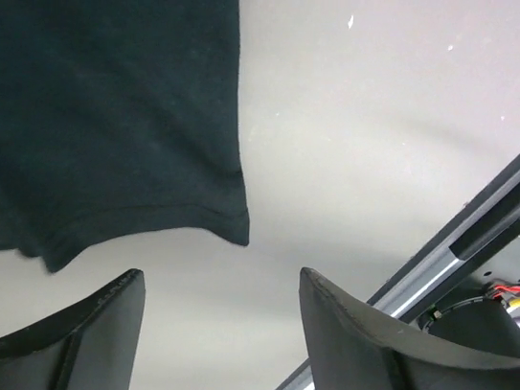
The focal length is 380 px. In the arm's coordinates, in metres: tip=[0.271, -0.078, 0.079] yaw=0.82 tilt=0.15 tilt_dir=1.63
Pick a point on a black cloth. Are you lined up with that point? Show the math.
Black cloth: pixel (72, 124)
Going straight down, the gripper lands at: (209, 184)
Offset right in the image ≈ -0.060 m
Offset up in the image ≈ 0.037 m
Image right, in the arm's axes = (cos(yaw), sin(yaw)) = (cos(0.82), sin(0.82)) = (0.682, 0.731)
Image up, in the arm's axes = (-sin(yaw), cos(yaw)) = (-0.731, 0.682)
Move = offset right * image right + offset up * image up = -0.060 * (0.682, 0.731) + 0.037 * (-0.731, 0.682) = (-0.068, -0.019) m
New position = tip + move = (0.271, -0.078) + (-0.068, -0.019) = (0.203, -0.097) m
Length of the move = sqrt((-0.068)^2 + (-0.019)^2) = 0.071 m
Lined up (within 0.02 m)? 0.071 >= 0.02, so no
